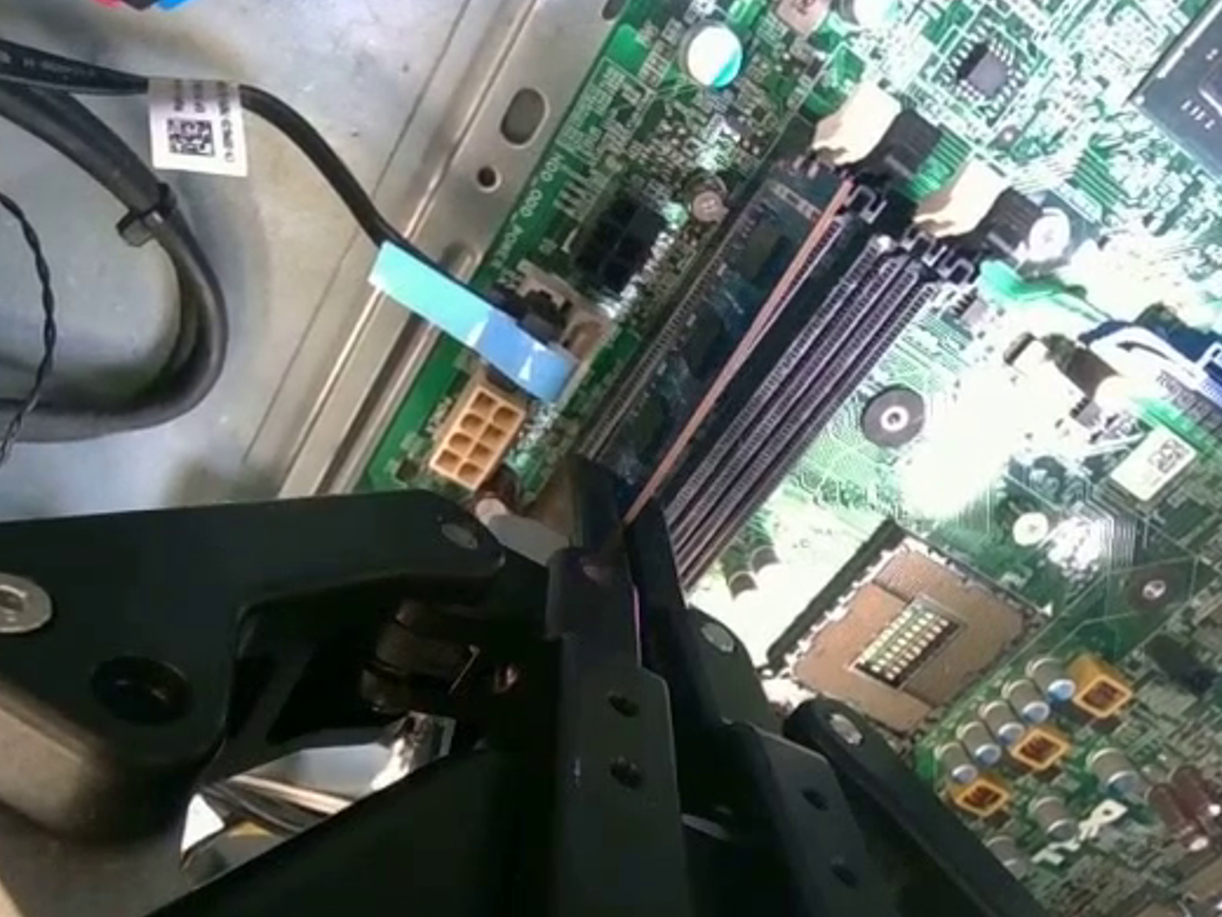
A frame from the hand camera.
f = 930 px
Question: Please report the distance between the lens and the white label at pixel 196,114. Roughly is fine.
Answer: Its depth is about 5 in.

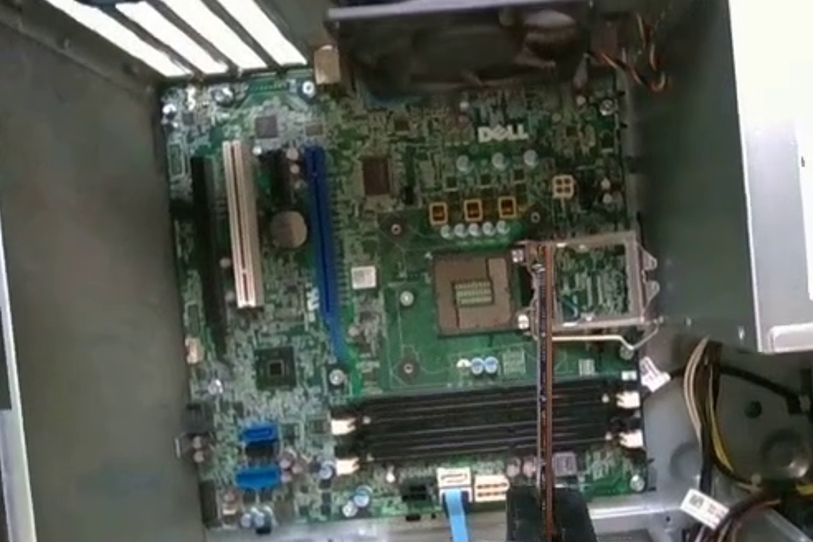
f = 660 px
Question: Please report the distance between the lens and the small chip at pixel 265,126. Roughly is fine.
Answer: Its depth is about 14 in.

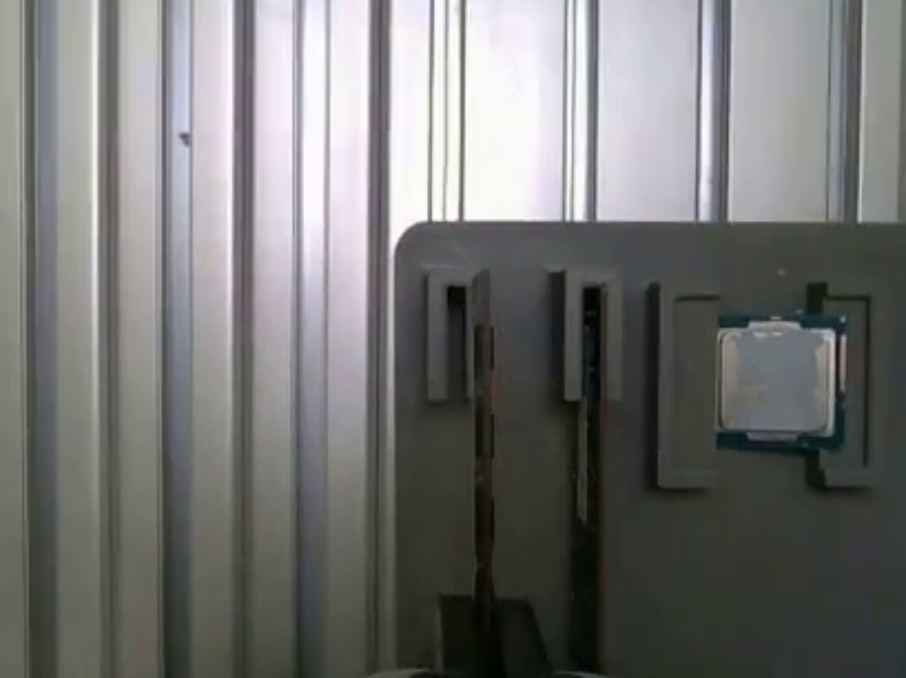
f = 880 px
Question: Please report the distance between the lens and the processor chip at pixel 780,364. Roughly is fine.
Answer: Its depth is about 10 in.

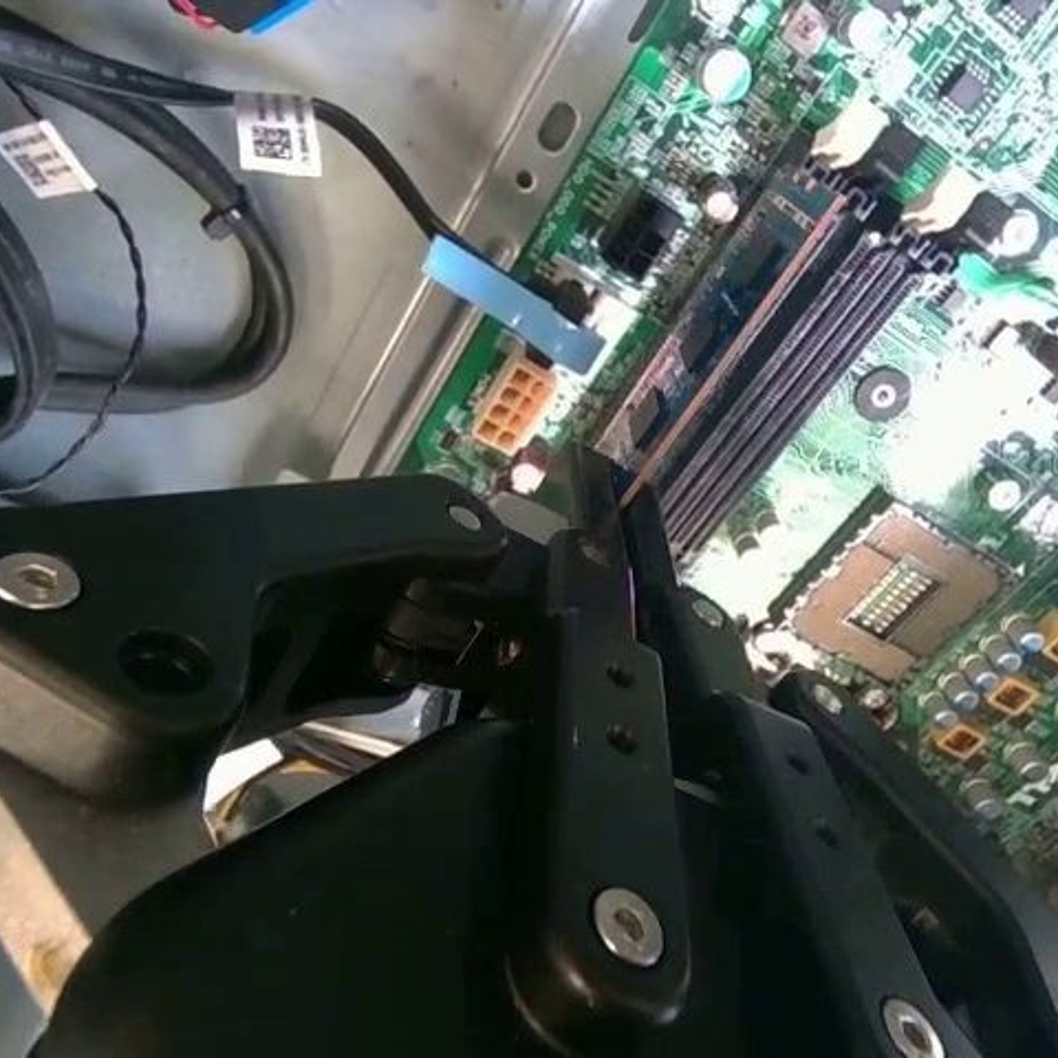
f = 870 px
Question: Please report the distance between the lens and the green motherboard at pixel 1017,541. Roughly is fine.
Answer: Its depth is about 8 in.

